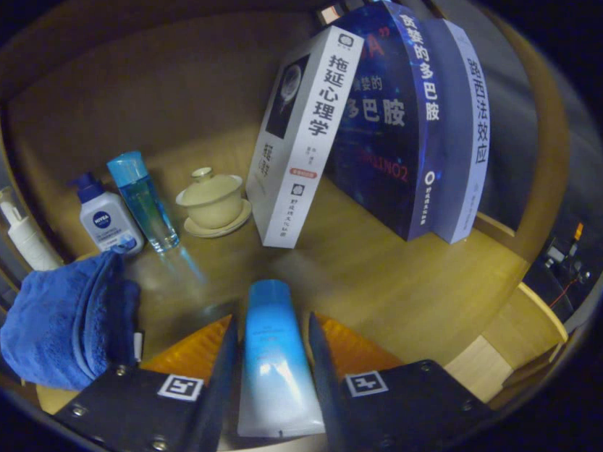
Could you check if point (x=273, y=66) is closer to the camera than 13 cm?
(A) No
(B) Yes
A
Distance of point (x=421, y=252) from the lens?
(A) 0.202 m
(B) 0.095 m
A
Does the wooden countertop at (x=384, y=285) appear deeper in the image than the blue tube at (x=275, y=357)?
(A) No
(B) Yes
B
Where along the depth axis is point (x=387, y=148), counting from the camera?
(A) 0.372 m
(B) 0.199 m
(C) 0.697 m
B
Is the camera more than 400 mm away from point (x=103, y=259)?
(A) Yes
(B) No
B
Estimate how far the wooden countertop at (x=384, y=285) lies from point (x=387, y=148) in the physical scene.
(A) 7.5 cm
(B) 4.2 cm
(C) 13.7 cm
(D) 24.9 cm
C
